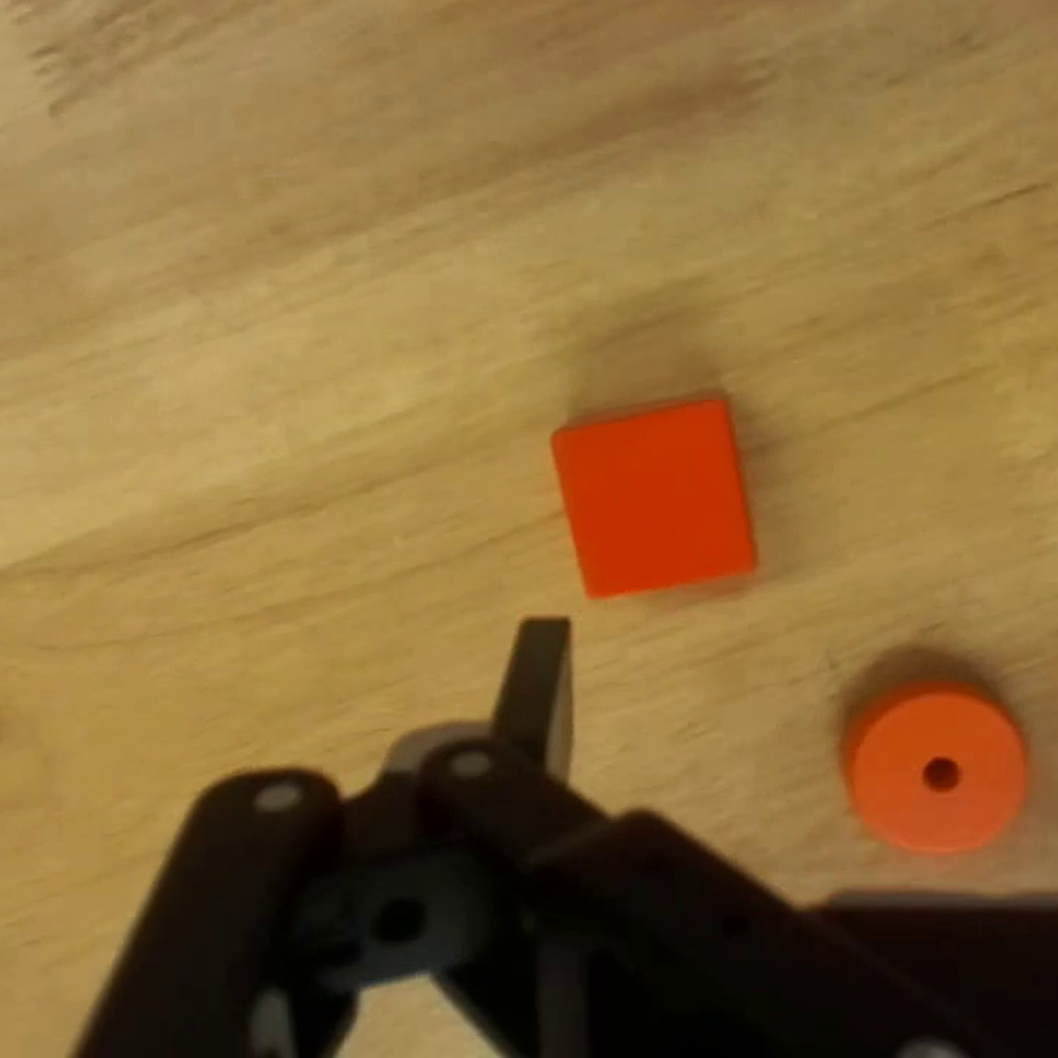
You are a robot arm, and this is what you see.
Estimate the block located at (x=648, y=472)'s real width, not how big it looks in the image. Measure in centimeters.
Around 3 cm, I'd say.
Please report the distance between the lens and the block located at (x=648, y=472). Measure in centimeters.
Looks like 19 cm.
